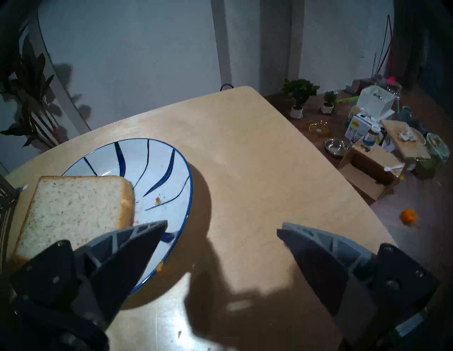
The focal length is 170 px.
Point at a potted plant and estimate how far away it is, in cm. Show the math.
Location: (329, 96)
Edge pixels: (325, 114), (331, 90)
Apparent span = √((331 - 325)² + (114 - 90)²) = 25 px
Actual span ≈ 22.2 cm
Distance = focal length · actual span / apparent span = 170 · 22.2 / 25 = 151.0 cm
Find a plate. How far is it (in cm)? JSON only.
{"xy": [156, 168], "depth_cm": 21.5}
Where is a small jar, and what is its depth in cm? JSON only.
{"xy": [370, 137], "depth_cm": 86.0}
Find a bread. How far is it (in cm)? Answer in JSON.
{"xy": [74, 209], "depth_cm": 16.3}
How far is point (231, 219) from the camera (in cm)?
18.2
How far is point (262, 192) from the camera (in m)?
0.199
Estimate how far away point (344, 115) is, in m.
1.482
